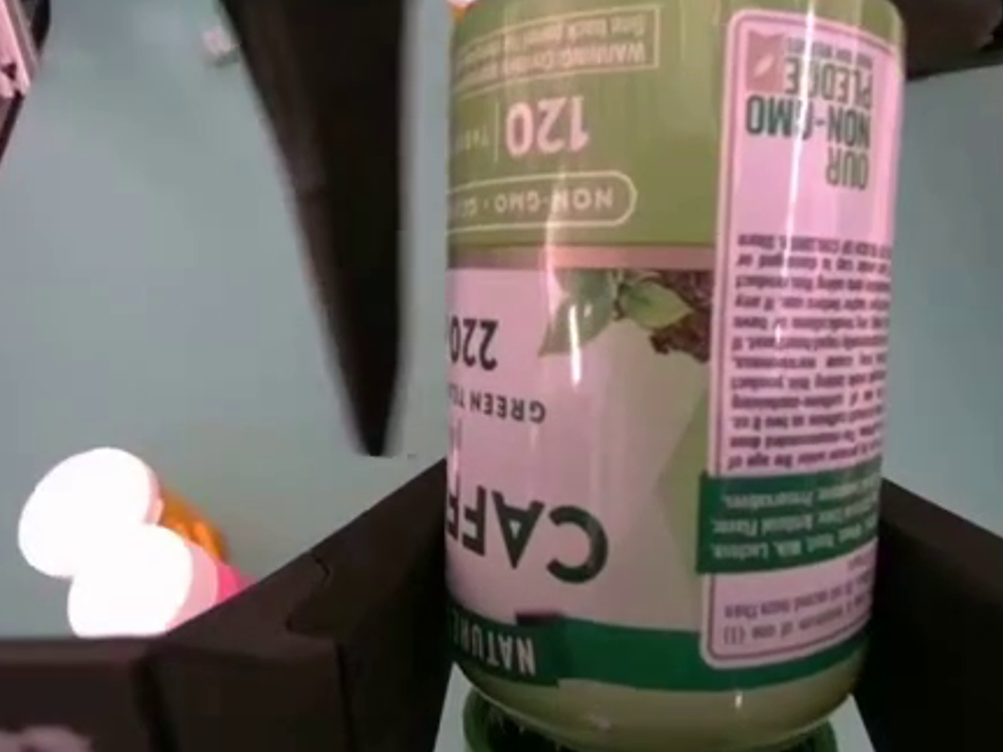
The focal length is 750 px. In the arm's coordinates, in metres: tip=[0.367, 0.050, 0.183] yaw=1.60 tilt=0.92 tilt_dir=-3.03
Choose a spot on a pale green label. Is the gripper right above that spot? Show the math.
Pale green label: pixel (662, 331)
Where the gripper would land: (631, 483)
Offset right in the picture: about 0.004 m
Offset up in the picture: about -0.005 m, ignoring height (the point only appears above the landing spot because of the viewpoint)
Picture right, in the arm's axes = (cos(yaw), sin(yaw)) = (cos(1.60), sin(1.60)) = (-0.029, 1.000)
Picture up, in the arm's axes = (-sin(yaw), cos(yaw)) = (-1.000, -0.029)
Move = offset right * picture right + offset up * picture up = 0.004 * (-0.029, 1.000) + (-0.005) * (-1.000, -0.029) = (0.005, 0.004) m
Target = tip + move = (0.367, 0.050) + (0.005, 0.004) = (0.372, 0.054) m
Length of the move = sqrt(0.005^2 + 0.004^2) = 0.006 m
Lined up (within 0.02 m)? 0.006 < 0.02, so yes
